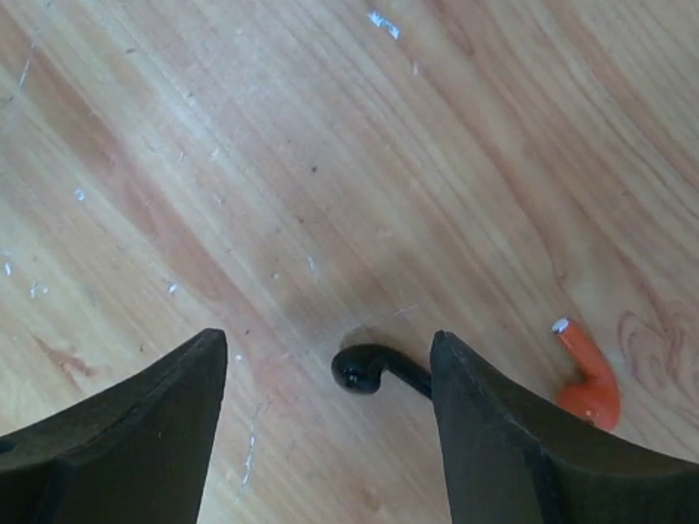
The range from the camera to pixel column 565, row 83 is 0.14m.
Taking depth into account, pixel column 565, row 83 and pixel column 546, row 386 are 0.08m apart.
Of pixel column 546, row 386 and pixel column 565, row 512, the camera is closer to pixel column 565, row 512.
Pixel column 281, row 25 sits 0.15m from the camera.
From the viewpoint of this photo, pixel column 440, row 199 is 0.15m away.
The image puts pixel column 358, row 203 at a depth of 0.16m.
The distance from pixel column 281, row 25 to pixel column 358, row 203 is 0.05m.
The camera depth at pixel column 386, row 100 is 0.15m.
